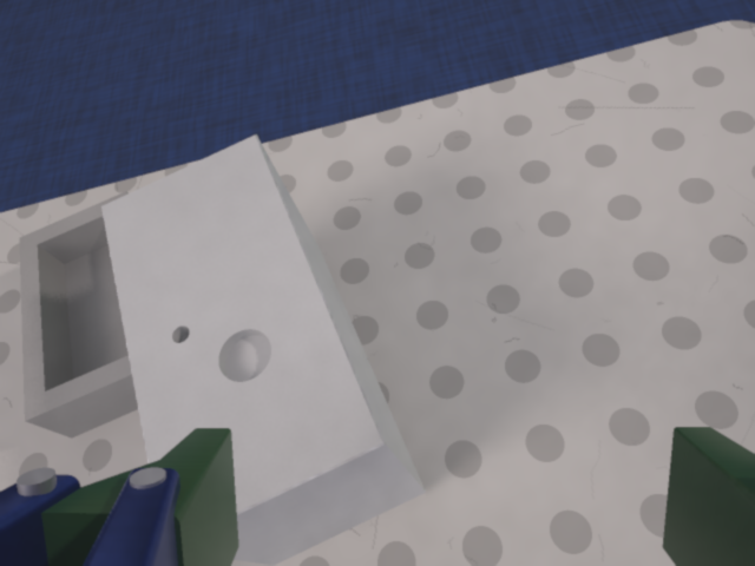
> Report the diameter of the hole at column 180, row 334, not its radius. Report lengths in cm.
0.5 centimeters
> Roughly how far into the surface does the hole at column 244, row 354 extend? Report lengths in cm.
0.4 centimeters
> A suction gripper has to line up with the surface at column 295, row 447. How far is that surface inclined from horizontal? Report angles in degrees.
0°
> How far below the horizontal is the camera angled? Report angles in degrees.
59°
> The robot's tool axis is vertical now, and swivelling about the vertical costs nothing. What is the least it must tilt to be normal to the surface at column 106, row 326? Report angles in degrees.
0°
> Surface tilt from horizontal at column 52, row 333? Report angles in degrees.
90°
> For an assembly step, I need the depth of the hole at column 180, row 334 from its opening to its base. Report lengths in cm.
0.5 centimeters
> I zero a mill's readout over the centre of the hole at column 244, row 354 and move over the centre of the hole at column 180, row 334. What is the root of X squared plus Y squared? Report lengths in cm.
2.1 centimeters
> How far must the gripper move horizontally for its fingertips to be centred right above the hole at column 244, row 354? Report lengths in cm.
6.5 centimeters
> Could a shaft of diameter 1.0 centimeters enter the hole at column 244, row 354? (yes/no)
yes
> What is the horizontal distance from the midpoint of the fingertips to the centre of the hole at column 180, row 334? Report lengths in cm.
8.5 centimeters
